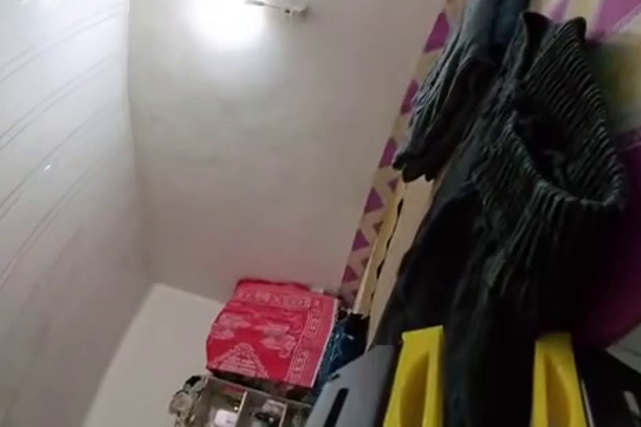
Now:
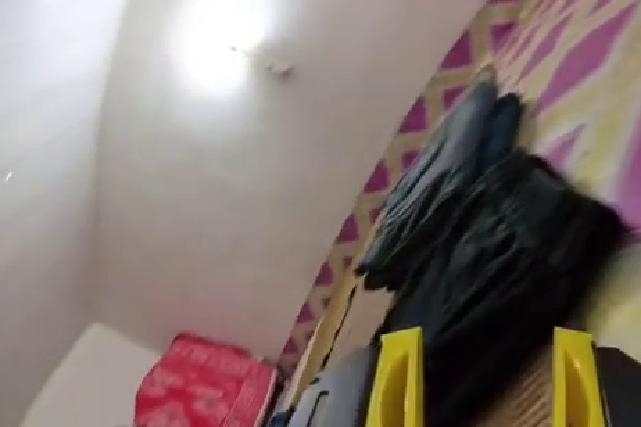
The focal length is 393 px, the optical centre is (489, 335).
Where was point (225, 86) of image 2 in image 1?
[245, 38]
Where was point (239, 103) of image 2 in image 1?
[262, 51]
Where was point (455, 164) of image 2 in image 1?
[469, 38]
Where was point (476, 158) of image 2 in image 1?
[489, 33]
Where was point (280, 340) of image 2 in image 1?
[339, 270]
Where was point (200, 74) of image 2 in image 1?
[218, 31]
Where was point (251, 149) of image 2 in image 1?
[283, 90]
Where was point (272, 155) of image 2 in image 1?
[304, 93]
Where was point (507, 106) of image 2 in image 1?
out of view
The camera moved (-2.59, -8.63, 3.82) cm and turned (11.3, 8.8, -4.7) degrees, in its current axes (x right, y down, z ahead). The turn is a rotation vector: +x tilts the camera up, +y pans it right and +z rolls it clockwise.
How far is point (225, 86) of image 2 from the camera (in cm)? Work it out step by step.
Match in image 1: (245, 38)
Lens distortion: too large to triangulate
Depth ≈ 154.9 cm
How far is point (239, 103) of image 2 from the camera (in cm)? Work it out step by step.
Match in image 1: (262, 51)
Lens distortion: too large to triangulate
Depth ≈ 162.2 cm
